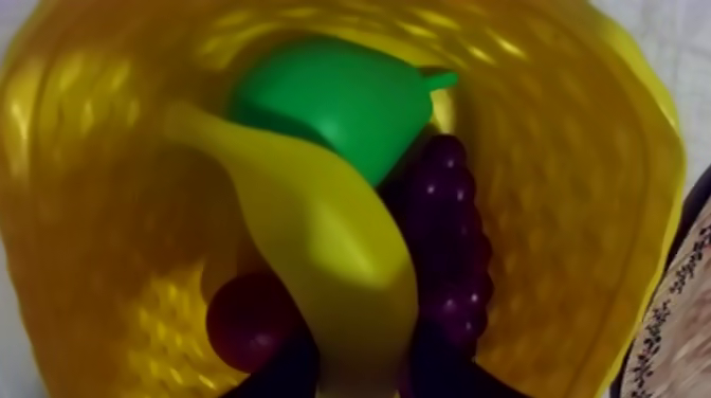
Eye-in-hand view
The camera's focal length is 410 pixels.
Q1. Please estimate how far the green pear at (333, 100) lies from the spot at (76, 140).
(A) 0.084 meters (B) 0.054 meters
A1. A

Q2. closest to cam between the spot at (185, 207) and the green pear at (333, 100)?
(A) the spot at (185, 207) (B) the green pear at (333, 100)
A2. B

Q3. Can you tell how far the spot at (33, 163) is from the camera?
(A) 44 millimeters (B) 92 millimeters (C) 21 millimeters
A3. B

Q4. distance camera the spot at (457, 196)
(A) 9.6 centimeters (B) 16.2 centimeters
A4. B

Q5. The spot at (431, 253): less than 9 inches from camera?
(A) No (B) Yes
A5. B

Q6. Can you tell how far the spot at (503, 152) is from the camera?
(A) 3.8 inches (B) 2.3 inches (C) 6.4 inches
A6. C

